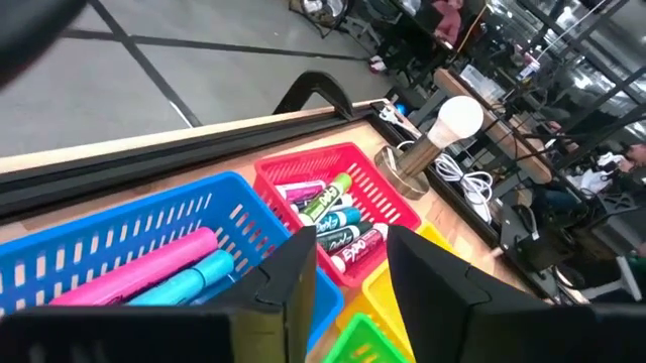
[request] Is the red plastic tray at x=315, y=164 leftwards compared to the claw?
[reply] Yes
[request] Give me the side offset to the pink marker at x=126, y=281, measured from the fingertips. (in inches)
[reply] 4.6 inches to the left.
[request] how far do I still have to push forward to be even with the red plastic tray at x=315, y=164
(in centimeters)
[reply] 21.1 centimeters ahead.
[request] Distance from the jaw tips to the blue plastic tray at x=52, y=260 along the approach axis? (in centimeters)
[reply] Approx. 2.6 centimeters.
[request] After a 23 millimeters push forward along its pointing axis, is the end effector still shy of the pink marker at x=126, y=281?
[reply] Yes
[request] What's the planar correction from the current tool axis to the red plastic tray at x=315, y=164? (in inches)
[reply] The sideways and vertical offset from the gripper's axis to the red plastic tray at x=315, y=164 is 0.8 inches to the left and 1.4 inches down.
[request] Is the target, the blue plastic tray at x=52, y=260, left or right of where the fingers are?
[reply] Looks like left.
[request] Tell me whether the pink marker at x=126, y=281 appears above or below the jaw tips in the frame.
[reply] The pink marker at x=126, y=281 appears below the jaw tips in the frame.
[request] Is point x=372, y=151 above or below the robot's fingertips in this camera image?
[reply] Point x=372, y=151 appears above the robot's fingertips in the camera image.
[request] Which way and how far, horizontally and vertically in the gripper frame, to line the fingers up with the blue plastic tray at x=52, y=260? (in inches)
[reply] You'd move 5.2 inches to the left and 1.0 inches down.
